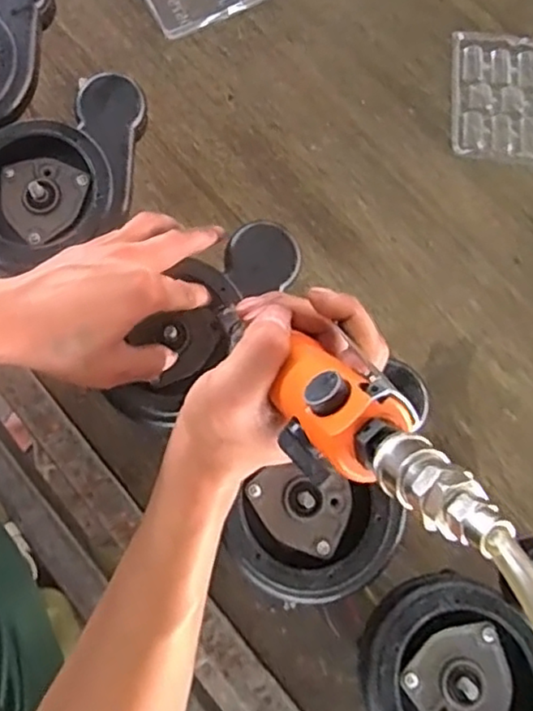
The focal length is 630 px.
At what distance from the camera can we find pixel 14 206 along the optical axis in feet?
1.464

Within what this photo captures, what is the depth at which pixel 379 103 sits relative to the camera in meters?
0.671

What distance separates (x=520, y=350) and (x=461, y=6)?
0.395 meters

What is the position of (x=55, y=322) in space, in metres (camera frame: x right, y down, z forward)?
(-0.120, -0.020, 0.345)

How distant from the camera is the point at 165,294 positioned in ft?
1.258

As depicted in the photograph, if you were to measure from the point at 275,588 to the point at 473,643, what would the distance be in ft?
0.423

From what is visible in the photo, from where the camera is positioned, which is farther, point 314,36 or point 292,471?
point 314,36

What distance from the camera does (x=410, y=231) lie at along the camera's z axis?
670 millimetres

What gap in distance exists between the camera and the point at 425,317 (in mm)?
659

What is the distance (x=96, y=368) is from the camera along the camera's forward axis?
368mm

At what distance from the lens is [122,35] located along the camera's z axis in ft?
2.081

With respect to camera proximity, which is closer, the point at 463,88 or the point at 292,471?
the point at 292,471

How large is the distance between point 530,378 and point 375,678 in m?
0.349

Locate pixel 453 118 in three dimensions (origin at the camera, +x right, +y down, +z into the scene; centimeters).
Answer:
(20.1, -26.3, 67.5)

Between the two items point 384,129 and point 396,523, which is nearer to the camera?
point 396,523

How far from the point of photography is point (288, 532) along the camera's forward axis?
0.452 metres

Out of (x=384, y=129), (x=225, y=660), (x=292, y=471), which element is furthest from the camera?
(x=384, y=129)

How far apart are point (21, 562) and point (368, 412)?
393 millimetres

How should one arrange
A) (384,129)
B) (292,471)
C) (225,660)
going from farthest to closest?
(384,129) → (225,660) → (292,471)

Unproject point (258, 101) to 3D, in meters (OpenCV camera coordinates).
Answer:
(-0.009, -0.281, 0.651)

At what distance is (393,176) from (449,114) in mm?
95

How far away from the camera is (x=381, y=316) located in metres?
0.653

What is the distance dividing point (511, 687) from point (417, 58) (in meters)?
0.575
